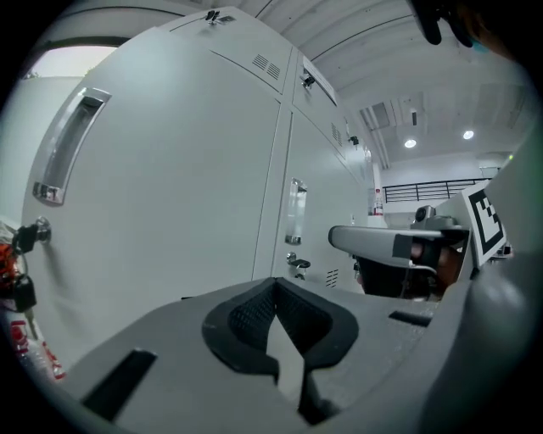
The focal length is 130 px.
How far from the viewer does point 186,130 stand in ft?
0.331

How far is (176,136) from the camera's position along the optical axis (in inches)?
3.74

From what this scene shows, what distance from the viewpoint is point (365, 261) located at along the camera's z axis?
116 mm

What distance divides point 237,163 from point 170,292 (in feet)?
0.504

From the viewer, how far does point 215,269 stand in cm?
12.4

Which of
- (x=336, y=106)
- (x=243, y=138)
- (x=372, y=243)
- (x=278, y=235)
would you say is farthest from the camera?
(x=336, y=106)

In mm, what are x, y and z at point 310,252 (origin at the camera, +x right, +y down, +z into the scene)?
(72, 69, 233)

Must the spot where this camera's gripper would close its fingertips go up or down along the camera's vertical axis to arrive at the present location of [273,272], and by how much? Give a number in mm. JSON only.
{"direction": "down", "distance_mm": 28}

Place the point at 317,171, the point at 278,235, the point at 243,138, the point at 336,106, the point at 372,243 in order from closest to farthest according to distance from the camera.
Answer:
the point at 372,243, the point at 243,138, the point at 278,235, the point at 317,171, the point at 336,106

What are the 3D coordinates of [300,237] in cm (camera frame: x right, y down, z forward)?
(4.9, 3.8, 21.6)

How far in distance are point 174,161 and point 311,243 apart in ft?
0.790

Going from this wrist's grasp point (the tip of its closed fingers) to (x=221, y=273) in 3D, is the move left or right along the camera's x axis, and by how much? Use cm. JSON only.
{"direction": "left", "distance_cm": 6.4}

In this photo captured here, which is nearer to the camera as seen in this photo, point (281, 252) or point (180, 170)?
point (180, 170)

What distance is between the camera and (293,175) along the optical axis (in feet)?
0.686

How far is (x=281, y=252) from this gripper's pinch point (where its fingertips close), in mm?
77

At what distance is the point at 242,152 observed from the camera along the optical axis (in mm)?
148

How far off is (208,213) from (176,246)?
1.72 inches

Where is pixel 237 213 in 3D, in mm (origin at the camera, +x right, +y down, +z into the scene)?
(-39, -3, 145)

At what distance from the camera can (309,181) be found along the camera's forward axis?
0.780 feet

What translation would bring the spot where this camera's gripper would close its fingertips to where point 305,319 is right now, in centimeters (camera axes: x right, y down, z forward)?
(1.3, 1.0, -4.5)

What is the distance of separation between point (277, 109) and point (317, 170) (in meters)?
0.146

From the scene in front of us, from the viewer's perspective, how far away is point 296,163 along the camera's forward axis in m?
0.216

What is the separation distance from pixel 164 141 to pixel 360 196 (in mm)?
605

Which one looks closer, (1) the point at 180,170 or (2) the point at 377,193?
(1) the point at 180,170

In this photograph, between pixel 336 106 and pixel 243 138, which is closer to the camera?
pixel 243 138

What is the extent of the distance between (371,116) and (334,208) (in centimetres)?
512.3

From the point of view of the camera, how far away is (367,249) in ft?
0.294
